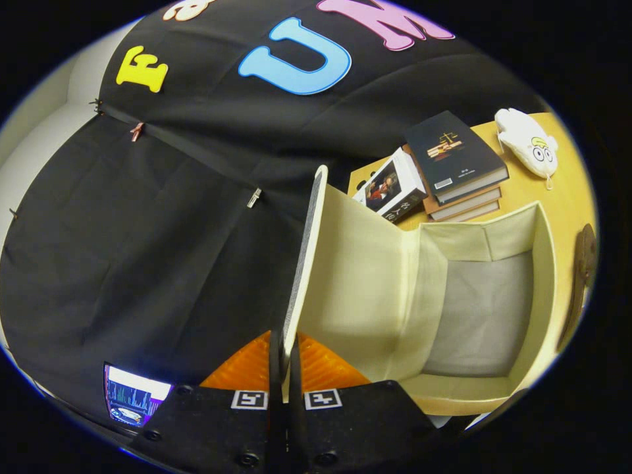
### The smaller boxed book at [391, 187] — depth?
About 51.5 cm.

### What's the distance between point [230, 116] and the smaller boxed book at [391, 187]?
About 70.1 cm.

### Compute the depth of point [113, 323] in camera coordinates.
About 50.3 cm.

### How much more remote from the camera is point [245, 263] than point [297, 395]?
About 89.7 cm.

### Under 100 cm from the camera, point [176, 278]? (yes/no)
Yes.

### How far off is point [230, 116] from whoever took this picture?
About 70.4 cm.

